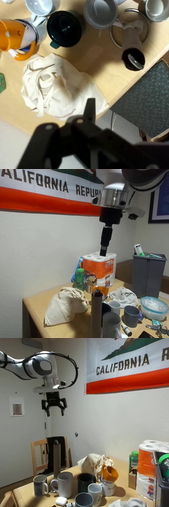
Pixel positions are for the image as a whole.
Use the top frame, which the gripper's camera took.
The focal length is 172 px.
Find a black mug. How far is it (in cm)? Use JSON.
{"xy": [64, 29], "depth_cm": 53.5}
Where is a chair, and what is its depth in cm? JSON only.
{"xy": [154, 101], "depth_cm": 103.4}
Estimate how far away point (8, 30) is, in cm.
44.1
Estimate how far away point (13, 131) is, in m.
0.789
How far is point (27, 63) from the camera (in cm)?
62.8
